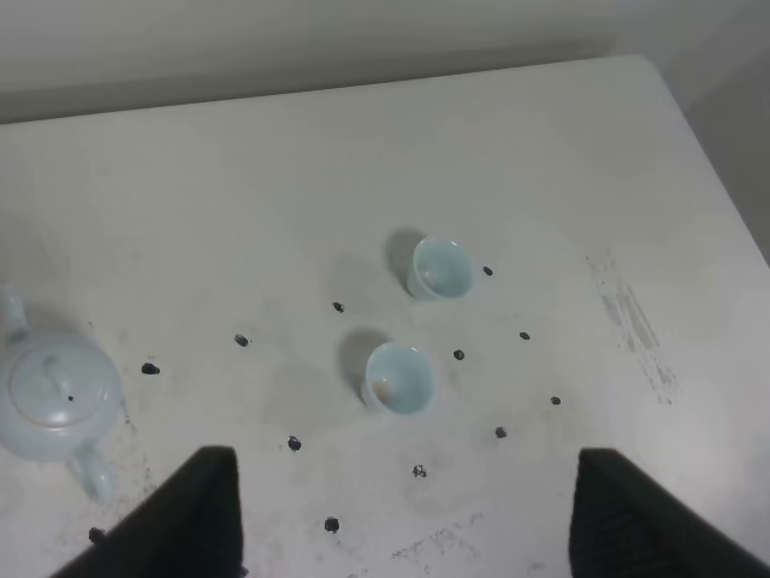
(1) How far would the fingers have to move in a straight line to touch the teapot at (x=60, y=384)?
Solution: 13.2 in
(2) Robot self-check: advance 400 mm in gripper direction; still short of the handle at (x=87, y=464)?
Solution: no
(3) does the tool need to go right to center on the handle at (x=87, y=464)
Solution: no
